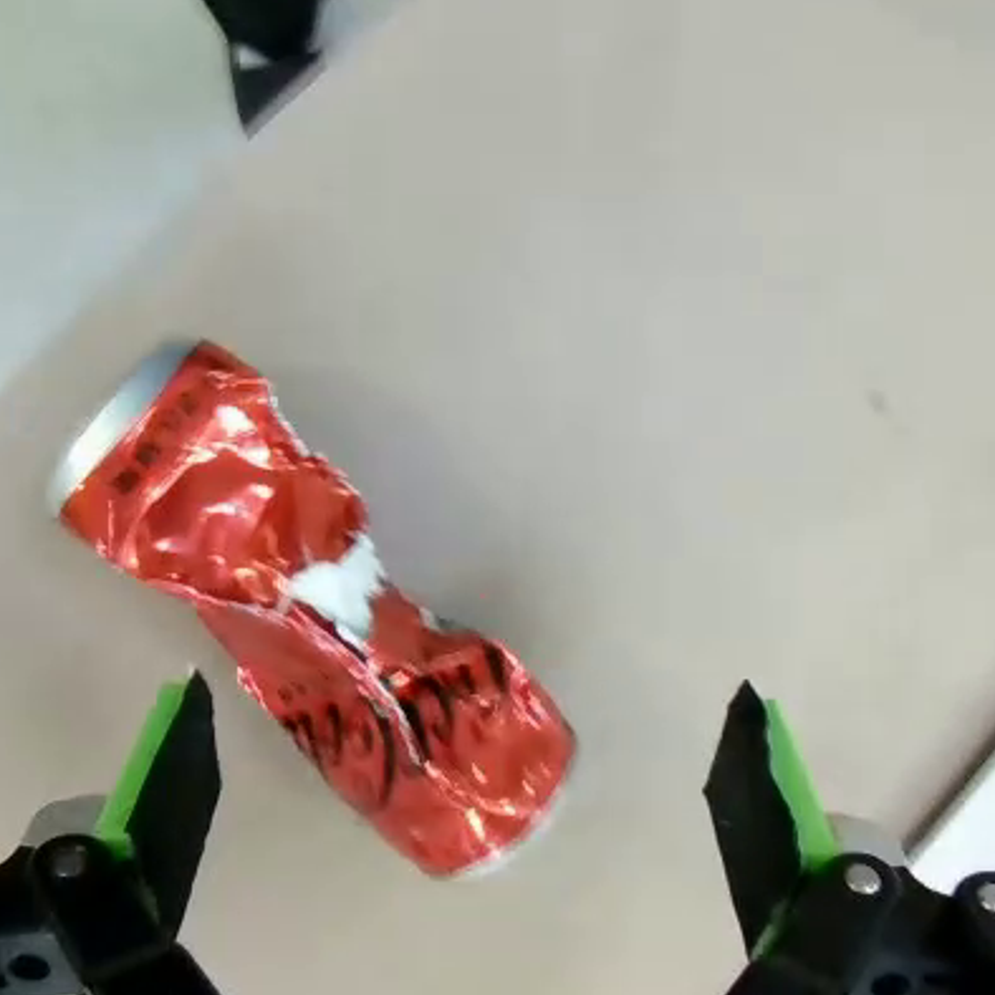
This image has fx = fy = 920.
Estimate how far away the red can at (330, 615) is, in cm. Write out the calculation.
Physical span ≈ 12.6 cm
Opposite edges: (111, 400), (538, 820)
Span in pixels = √((538 - 111)² + (820 - 400)²) = 599 px
Distance = focal length × physical span / span in pixels = 920 × 12.6 / 599 = 19.4 cm
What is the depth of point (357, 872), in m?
0.241
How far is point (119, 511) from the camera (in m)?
0.172
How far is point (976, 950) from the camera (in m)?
0.079
